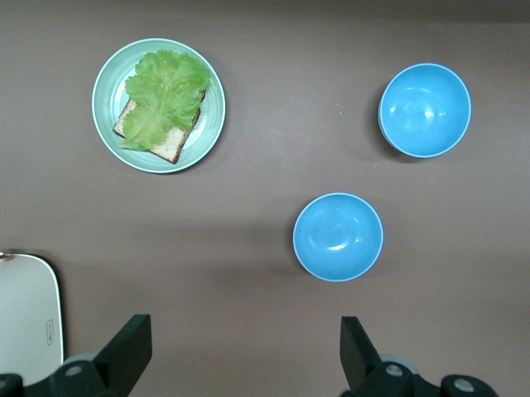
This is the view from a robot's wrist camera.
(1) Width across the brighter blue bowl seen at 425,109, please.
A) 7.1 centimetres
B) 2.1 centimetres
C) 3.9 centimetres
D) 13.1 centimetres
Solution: D
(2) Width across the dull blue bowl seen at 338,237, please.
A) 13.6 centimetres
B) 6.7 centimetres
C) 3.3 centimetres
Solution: A
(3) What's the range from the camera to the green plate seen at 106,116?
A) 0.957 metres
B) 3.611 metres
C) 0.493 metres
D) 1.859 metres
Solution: C
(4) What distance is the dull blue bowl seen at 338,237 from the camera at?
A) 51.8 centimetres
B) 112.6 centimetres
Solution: A
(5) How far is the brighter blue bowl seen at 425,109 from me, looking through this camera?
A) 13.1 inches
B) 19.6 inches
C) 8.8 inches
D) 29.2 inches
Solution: B
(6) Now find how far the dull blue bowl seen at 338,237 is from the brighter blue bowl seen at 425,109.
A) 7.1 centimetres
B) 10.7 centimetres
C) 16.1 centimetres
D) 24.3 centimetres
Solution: D
